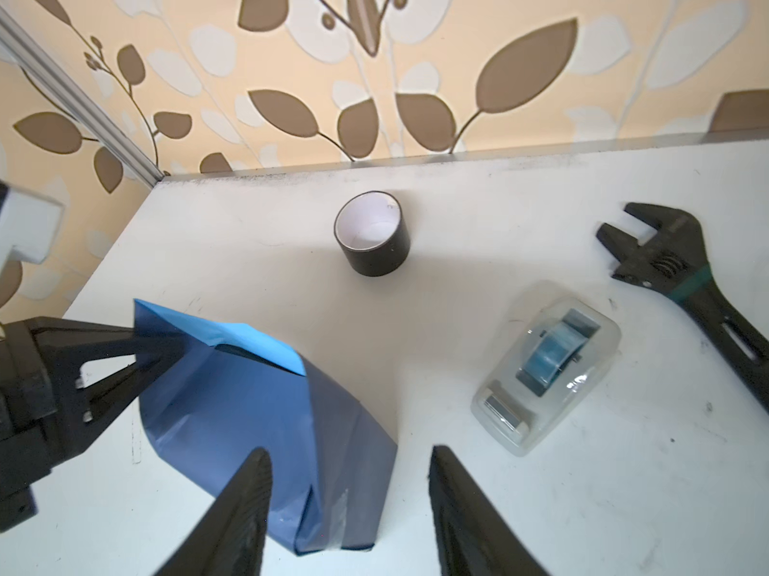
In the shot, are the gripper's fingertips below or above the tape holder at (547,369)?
The gripper's fingertips appear below the tape holder at (547,369) in the shot.
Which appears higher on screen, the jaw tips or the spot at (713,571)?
The jaw tips are higher in the photo.
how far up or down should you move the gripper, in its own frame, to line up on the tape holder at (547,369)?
In the gripper frame, the vertical correction needed to align with the tape holder at (547,369) is 2.8 inches down.
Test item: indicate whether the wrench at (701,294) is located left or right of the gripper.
To line up with the wrench at (701,294), the gripper must shift right.
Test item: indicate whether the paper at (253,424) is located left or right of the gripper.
To line up with the paper at (253,424), the gripper must shift left.
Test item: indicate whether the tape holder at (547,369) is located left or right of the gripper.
To line up with the tape holder at (547,369), the gripper must shift right.
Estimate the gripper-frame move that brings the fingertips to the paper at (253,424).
Measured from the fingertips in the end effector's frame, the paper at (253,424) lies 2.3 inches left, 2.9 inches down and 3.1 inches forward.
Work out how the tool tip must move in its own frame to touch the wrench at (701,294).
In gripper coordinates, the offset from the fingertips to the wrench at (701,294) is 11.2 inches right, 1.5 inches down and 6.4 inches forward.
